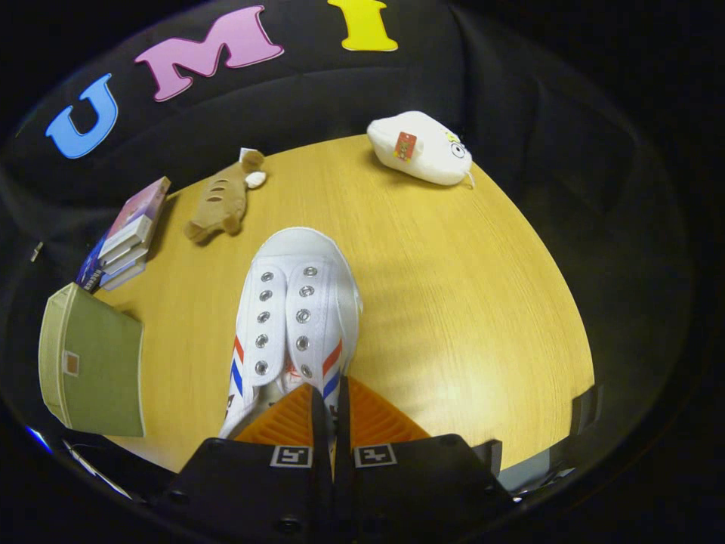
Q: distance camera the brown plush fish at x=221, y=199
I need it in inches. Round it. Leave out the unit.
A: 15
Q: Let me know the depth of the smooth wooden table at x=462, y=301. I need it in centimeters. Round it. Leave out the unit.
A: 28
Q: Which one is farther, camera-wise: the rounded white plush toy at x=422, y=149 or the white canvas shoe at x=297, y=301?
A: rounded white plush toy
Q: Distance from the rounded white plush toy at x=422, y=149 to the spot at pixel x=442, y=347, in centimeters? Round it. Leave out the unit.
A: 31
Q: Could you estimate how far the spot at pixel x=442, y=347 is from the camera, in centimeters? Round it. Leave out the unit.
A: 25
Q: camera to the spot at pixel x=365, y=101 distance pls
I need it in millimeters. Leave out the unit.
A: 542
